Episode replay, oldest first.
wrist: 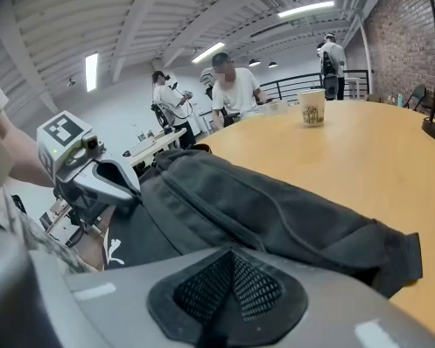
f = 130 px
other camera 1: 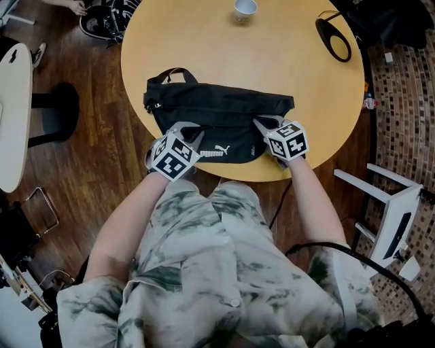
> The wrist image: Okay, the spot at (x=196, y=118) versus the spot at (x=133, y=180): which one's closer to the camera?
the spot at (x=133, y=180)
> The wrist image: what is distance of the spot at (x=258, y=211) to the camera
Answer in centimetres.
around 10.3 cm
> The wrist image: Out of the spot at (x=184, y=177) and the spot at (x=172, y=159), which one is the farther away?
the spot at (x=172, y=159)
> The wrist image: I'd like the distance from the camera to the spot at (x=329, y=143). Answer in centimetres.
around 19.6 cm
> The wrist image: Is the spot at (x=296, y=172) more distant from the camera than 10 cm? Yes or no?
yes
